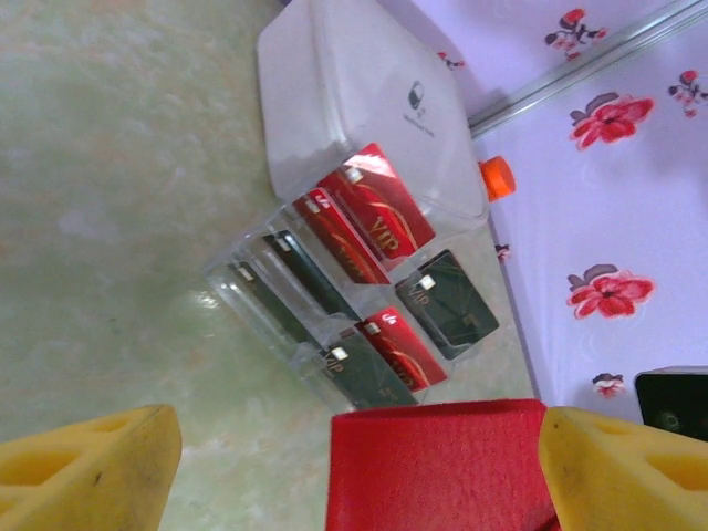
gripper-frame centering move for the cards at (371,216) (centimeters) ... right 0.7 / down 5.7
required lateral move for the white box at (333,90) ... left
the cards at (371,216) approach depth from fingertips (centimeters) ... 24.0
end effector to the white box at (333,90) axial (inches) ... 11.8
